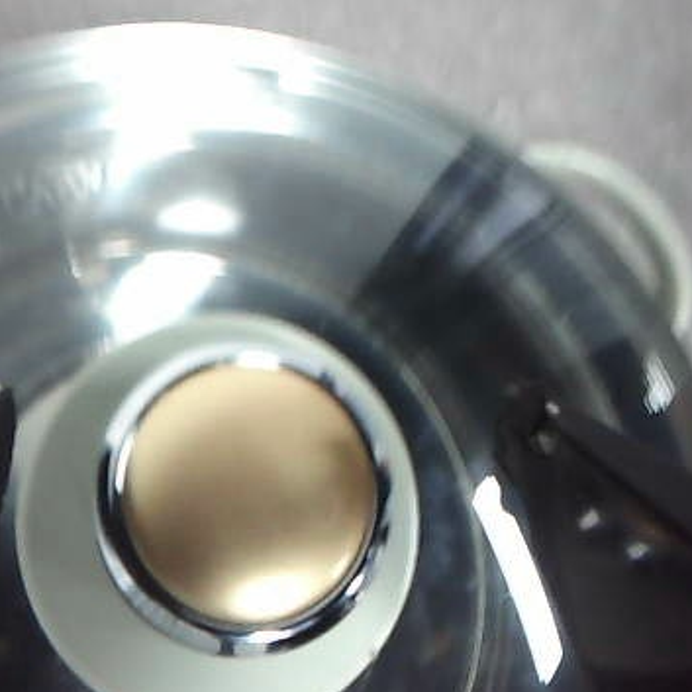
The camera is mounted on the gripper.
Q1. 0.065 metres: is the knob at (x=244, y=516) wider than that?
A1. No

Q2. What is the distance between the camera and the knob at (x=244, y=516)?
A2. 13.4 centimetres

